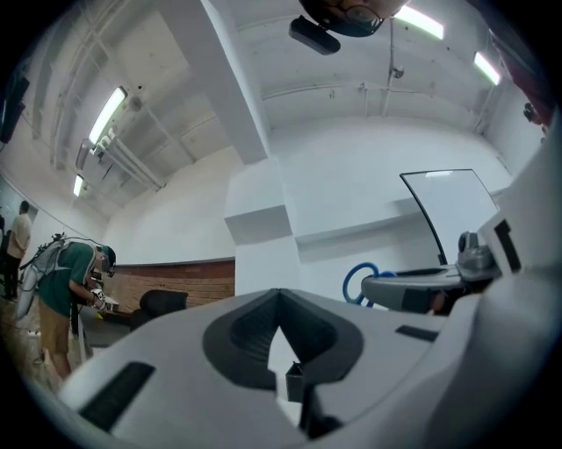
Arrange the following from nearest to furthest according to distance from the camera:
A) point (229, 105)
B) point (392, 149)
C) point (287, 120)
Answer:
1. point (229, 105)
2. point (392, 149)
3. point (287, 120)

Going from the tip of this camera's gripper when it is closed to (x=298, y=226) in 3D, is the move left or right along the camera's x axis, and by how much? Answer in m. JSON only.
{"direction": "right", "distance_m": 0.110}

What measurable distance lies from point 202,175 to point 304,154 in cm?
132.3

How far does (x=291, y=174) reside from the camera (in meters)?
1.11

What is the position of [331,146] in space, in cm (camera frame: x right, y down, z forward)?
(52.7, -80.8, 120.3)

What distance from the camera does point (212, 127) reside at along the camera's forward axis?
1475mm

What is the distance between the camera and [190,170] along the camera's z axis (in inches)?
68.52

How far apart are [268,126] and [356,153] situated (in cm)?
111.7

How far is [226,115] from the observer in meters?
0.69

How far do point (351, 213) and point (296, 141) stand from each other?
1058mm

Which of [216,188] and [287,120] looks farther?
[287,120]

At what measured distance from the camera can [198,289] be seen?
1.00m

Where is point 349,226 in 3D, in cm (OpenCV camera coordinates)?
(44.9, 1.8, 79.7)

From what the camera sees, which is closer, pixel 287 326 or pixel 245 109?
pixel 287 326

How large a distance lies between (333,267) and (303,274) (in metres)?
0.21

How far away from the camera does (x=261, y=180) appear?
90.4cm

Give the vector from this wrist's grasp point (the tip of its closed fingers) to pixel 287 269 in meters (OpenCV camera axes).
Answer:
(0.033, 0.210, 0.622)

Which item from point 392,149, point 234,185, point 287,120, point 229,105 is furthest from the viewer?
point 287,120

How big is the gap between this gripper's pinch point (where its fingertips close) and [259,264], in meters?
0.72

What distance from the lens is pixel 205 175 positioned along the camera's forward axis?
1.54m

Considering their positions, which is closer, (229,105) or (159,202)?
(229,105)

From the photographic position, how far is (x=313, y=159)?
3.793 ft

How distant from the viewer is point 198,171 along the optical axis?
5.440 ft

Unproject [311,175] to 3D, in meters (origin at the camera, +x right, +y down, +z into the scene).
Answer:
(0.259, -0.405, 1.060)

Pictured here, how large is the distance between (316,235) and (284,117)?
164.8cm

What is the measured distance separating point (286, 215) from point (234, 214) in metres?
0.33

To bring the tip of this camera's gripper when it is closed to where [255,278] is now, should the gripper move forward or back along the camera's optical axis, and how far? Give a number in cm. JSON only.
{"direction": "forward", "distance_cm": 64.3}
